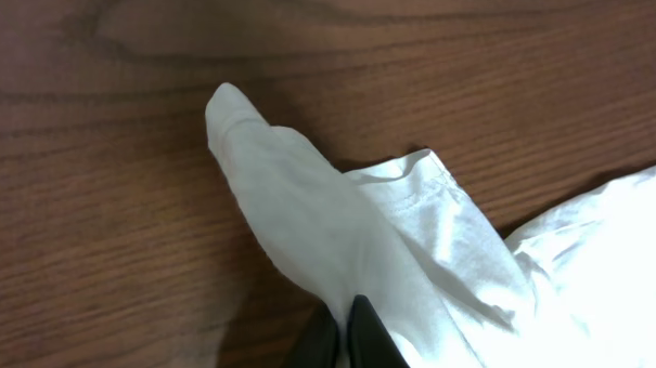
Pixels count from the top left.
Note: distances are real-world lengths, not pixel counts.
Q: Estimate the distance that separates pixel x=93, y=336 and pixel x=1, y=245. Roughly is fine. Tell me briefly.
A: About 6 centimeters apart.
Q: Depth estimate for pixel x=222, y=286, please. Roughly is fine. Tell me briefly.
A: Pixel x=222, y=286 sits about 19 centimeters away.
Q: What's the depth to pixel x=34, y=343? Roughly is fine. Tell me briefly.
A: It's roughly 17 centimeters from the lens.
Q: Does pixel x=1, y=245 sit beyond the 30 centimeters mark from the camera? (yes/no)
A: no
